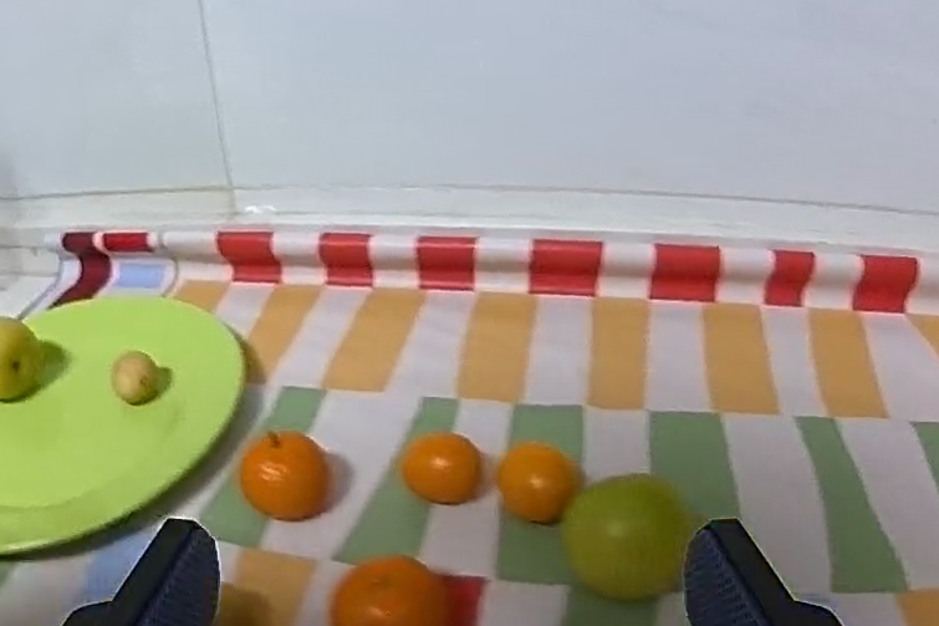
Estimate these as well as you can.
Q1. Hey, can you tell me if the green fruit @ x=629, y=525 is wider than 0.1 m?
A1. Nope

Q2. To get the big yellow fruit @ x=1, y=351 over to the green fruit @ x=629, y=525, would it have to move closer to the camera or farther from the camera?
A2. Closer

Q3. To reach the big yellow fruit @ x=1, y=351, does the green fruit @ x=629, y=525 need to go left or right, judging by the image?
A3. Left

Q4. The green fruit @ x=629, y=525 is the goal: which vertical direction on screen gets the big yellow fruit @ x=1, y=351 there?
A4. Down

